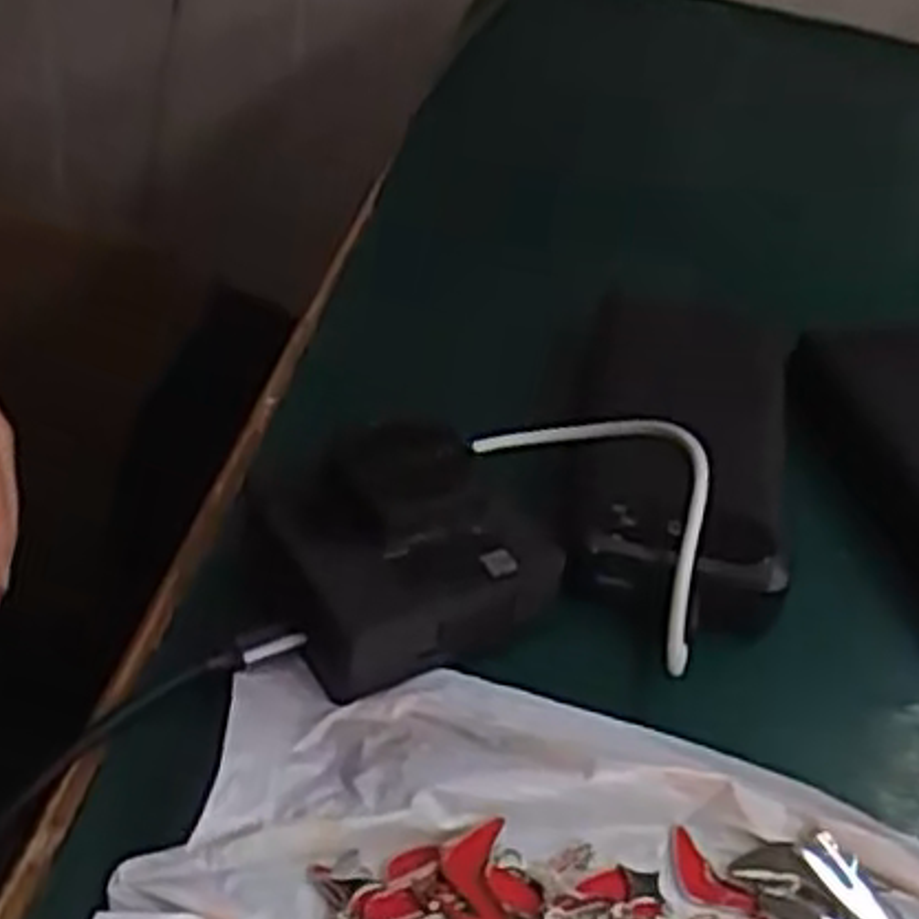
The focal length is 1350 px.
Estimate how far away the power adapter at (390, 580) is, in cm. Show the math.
Edge pixels: (311, 672), (543, 531)
Real span ≈ 8.2 cm
Span in pixels = √((543 - 311)² + (672 - 531)²) = 271 px
Depth = focal length × real span / span in pixels = 1350 × 8.2 / 271 = 40.8 cm
